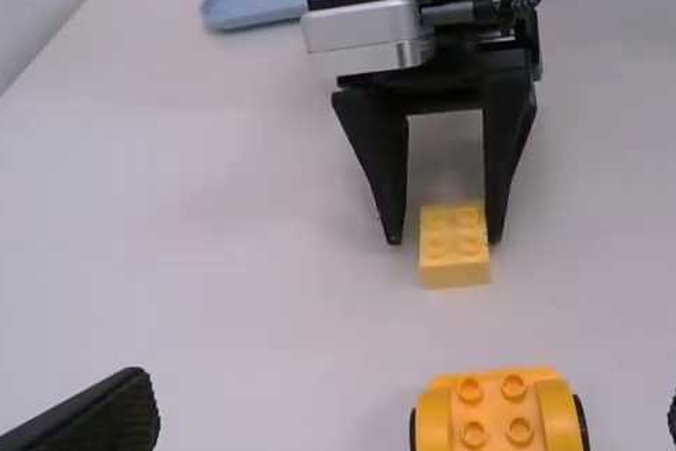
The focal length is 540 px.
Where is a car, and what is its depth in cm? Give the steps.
Pixel: (498, 444)
Endpoints: (411, 447), (588, 447)
Span in the image = 588 − 411 = 177 px
Actual span ≈ 5.9 cm
Distance from the camera = focal length × actual span / span in the image = 540 × 5.9 / 177 = 18.0 cm
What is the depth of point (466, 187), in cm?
30.0
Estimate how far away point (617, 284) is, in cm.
24.4
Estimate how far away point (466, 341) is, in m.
0.240
